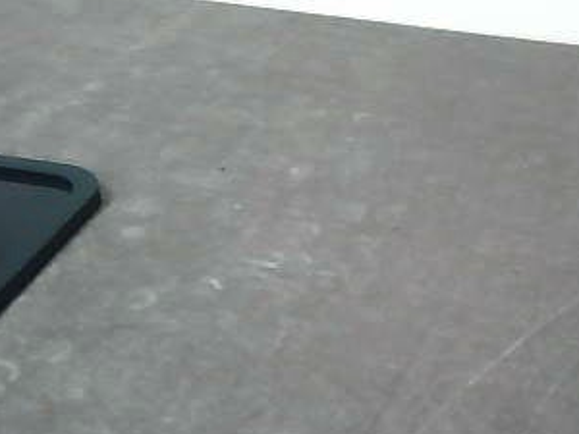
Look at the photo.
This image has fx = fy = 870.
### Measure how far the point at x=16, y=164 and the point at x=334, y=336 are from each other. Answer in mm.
About 198 mm.

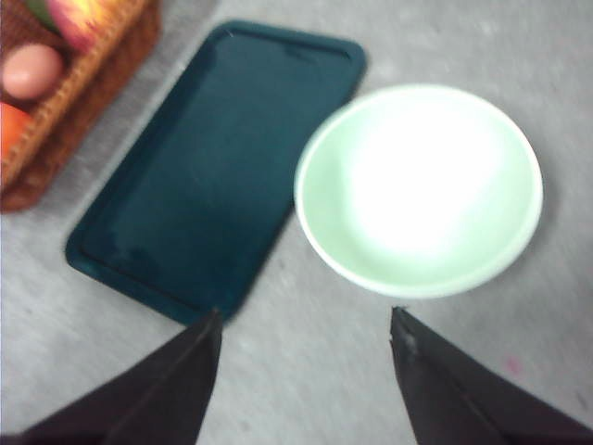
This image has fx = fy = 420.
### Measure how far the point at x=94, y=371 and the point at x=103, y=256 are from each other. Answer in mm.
About 85 mm.

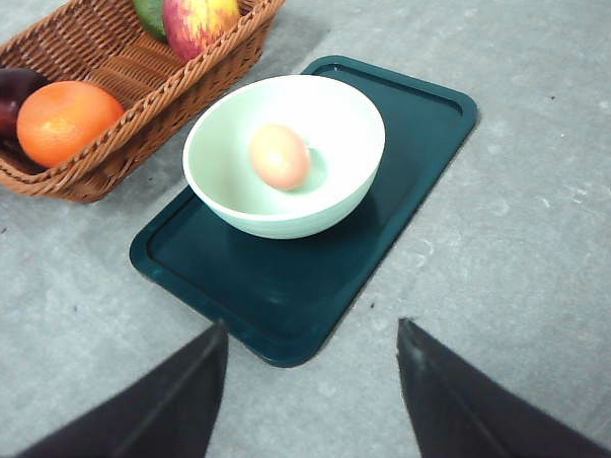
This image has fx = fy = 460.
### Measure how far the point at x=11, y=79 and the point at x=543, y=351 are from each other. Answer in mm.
About 432 mm.

